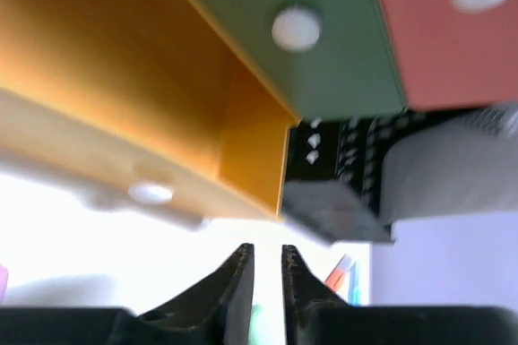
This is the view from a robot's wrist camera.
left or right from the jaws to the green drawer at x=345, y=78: Right.
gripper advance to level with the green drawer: 101 mm.
